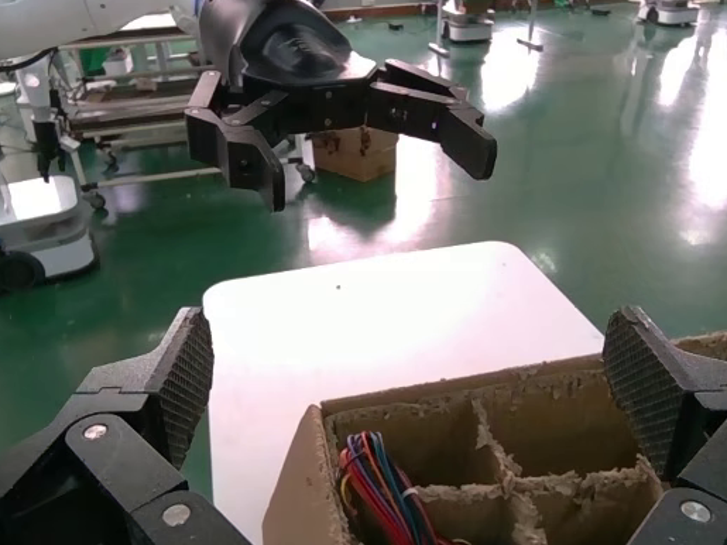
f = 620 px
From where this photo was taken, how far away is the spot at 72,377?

About 206.1 centimetres

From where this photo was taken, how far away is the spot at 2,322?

About 234.8 centimetres

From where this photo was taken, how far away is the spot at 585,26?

About 635.4 centimetres

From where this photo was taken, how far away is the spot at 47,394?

About 199.2 centimetres

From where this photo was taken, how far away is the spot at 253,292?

About 102.2 centimetres

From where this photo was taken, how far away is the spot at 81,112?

About 310.5 centimetres

